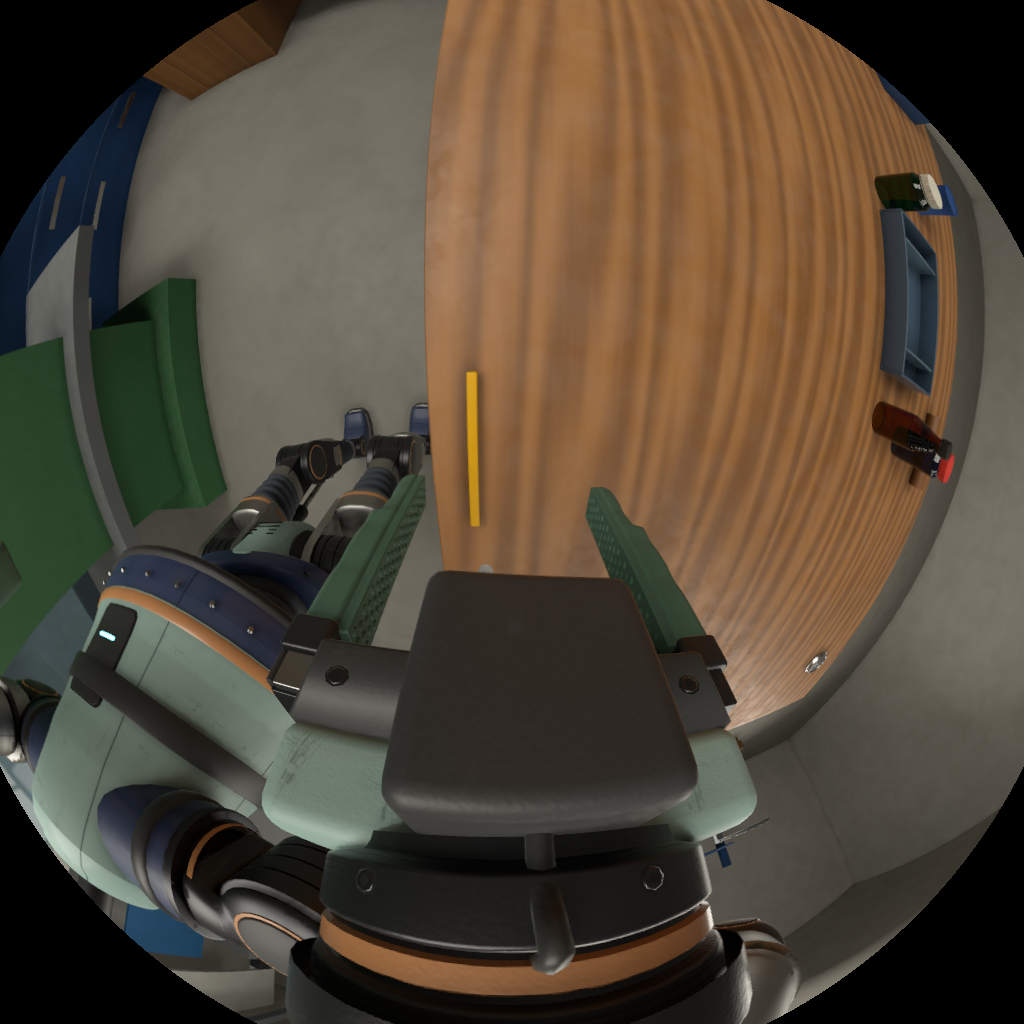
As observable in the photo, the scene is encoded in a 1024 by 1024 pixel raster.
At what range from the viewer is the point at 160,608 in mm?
177

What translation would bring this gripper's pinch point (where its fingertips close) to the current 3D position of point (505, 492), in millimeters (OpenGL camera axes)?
(-5, 12, -190)

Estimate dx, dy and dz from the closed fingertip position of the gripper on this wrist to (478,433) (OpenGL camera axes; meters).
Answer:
(-0.030, 0.068, -0.158)

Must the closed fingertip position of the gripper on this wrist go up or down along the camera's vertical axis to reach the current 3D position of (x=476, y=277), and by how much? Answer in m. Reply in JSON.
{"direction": "up", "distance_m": 0.200}

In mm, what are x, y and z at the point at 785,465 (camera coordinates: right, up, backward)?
(375, 64, -366)

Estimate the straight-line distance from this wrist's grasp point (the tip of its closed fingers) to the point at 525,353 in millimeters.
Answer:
186

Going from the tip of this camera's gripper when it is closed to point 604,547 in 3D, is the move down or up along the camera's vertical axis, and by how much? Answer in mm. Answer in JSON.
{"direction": "down", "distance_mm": 22}

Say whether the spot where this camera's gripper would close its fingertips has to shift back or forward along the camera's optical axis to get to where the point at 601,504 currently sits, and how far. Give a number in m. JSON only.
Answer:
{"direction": "back", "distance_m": 0.019}

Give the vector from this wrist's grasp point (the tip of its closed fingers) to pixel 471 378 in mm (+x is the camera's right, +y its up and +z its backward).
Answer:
(-34, 111, -123)

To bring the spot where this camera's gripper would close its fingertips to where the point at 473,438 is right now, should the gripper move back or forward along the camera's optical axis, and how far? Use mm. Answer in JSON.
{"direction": "forward", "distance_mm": 150}

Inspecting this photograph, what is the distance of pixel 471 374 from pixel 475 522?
5.98 inches

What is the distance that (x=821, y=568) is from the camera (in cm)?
47.9

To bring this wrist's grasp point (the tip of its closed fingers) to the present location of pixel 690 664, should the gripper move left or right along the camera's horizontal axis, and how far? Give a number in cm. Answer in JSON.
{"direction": "right", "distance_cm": 4.0}

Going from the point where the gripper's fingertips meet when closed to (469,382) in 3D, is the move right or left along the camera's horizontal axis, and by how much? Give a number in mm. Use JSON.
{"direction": "left", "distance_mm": 36}

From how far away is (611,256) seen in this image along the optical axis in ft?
0.819

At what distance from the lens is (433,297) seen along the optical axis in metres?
0.261

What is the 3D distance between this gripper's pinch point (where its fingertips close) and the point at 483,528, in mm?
212

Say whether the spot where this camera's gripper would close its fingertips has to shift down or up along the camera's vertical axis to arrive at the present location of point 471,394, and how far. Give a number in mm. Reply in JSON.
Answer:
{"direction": "up", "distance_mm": 98}
